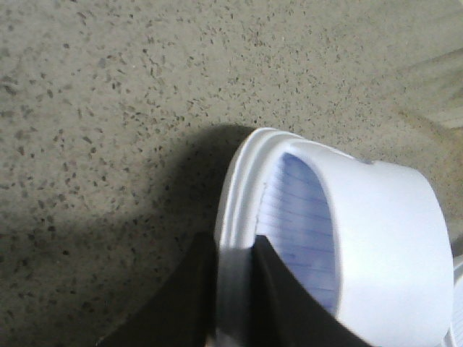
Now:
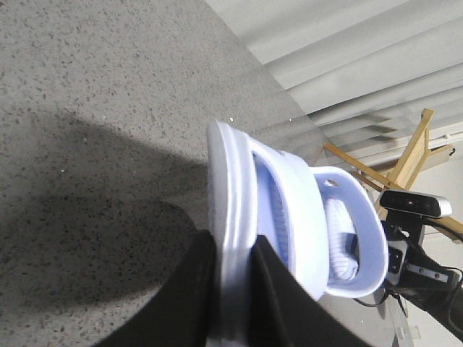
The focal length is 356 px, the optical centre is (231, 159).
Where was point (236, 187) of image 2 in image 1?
moved
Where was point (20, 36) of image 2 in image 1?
out of view
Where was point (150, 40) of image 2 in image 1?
out of view
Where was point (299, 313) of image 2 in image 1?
on the gripper
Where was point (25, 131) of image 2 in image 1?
[219, 52]
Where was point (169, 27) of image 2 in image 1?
out of view
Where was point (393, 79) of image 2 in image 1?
out of view
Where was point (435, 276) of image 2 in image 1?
out of view
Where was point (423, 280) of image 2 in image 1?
out of view
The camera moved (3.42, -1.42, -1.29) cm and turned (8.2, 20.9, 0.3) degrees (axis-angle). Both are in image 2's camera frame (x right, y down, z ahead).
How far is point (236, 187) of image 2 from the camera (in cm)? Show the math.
Match in image 1: it moved, so can't triangulate
Estimated depth: about 11.8 cm
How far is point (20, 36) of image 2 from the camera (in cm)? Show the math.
Match in image 1: out of view, so can't triangulate
Estimated depth: about 19.8 cm
